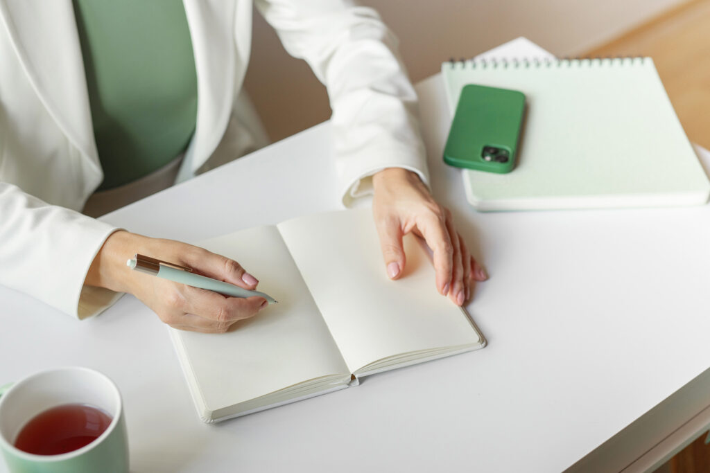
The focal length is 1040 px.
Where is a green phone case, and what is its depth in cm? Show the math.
Position in the image: (485, 129)
Edge pixels: (469, 168), (502, 88)
Size in pixels = √((502 - 469)² + (168 - 88)²) = 87 px
Real size ≈ 9.5 cm
Depth = focal length × real size / size in pixels = 1040 × 9.5 / 87 = 113.6 cm
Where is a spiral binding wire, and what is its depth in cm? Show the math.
Position in the image: (548, 61)
Edge pixels: (451, 63), (647, 57)
Size in pixels = √((647 - 451)² + (63 - 57)²) = 196 px
Real size ≈ 23.5 cm
Depth = focal length × real size / size in pixels = 1040 × 23.5 / 196 = 124.7 cm
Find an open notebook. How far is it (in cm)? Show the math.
Position in the image: (319, 318)
Edge pixels: (180, 360), (434, 279)
Size in pixels = √((434 - 180)² + (360 - 279)²) = 267 px
Real size ≈ 24.2 cm
Depth = focal length × real size / size in pixels = 1040 × 24.2 / 267 = 94.3 cm
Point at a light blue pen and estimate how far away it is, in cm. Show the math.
Position in the image: (189, 278)
Edge pixels: (127, 261), (277, 302)
Size in pixels = √((277 - 127)² + (302 - 261)²) = 156 px
Real size ≈ 13.0 cm
Depth = focal length × real size / size in pixels = 1040 × 13.0 / 156 = 86.7 cm
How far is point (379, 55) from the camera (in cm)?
121.2
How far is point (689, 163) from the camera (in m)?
1.104
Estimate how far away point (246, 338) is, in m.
0.932
